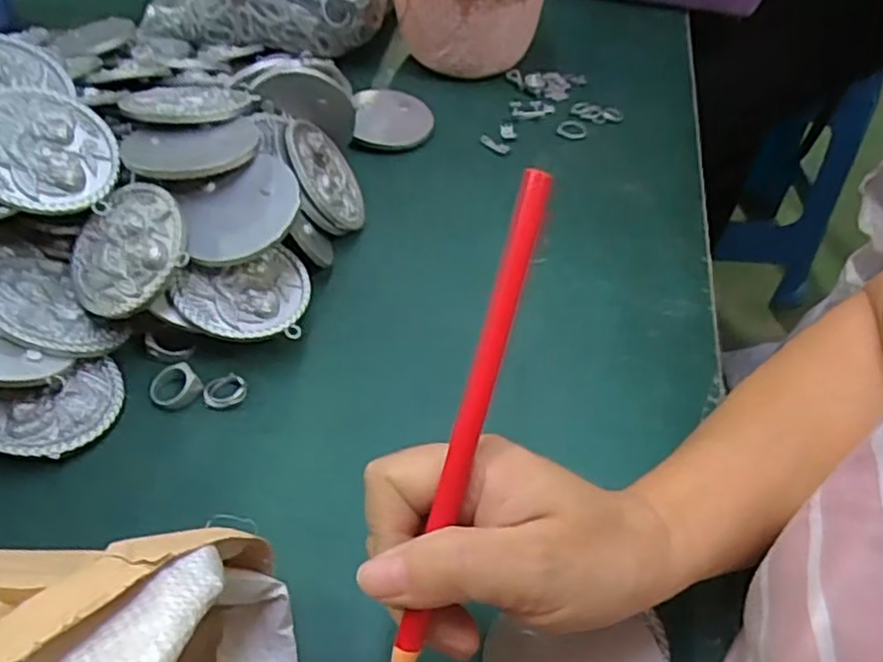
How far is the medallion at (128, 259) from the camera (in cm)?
36.5
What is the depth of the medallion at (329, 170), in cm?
44.6
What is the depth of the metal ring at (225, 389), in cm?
37.7
